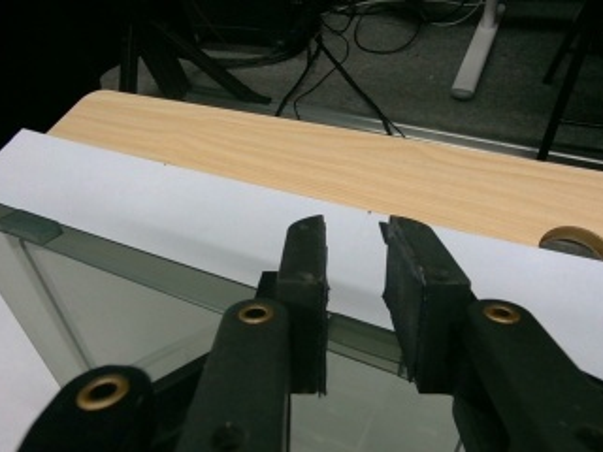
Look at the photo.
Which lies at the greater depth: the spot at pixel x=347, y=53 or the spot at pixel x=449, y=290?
the spot at pixel x=347, y=53
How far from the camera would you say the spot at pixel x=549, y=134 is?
about 93 centimetres
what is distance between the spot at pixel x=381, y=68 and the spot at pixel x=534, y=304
about 135 centimetres
